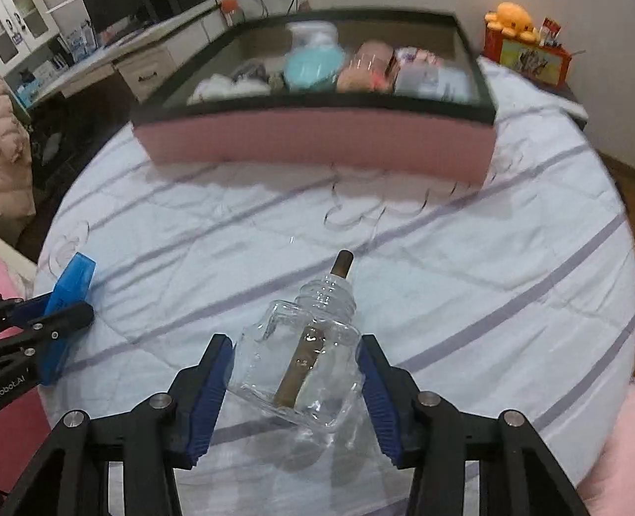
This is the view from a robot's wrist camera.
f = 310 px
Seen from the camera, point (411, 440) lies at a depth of 2.6 in.
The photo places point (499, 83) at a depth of 9.1 in.
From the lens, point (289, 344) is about 4.6 in away.
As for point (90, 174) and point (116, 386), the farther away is point (90, 174).
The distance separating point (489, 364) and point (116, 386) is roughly 7.7 in.
